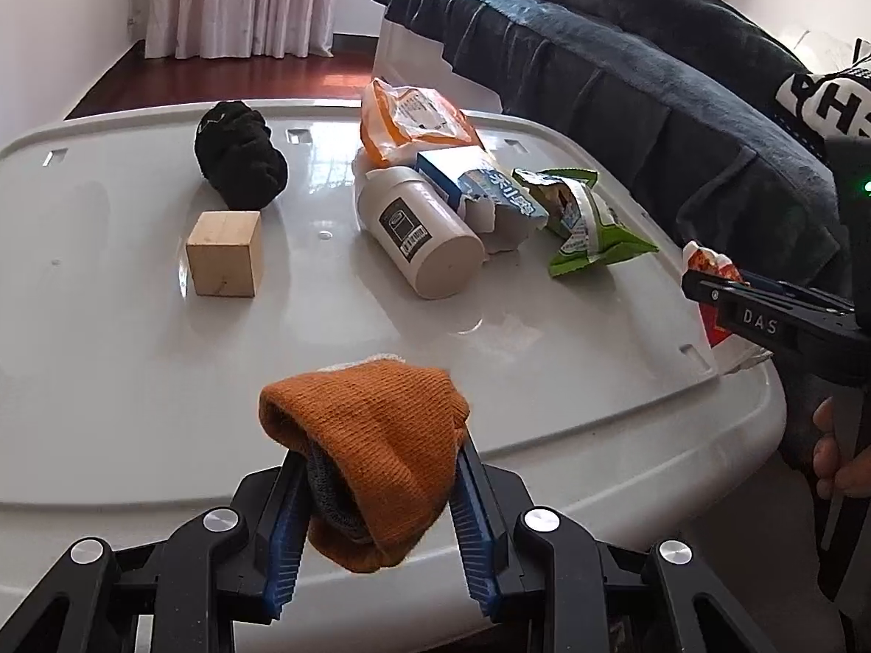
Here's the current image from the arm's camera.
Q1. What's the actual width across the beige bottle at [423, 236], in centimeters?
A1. The beige bottle at [423, 236]: about 4.3 cm.

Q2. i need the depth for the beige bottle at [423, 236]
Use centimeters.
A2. 23.5 cm from the camera.

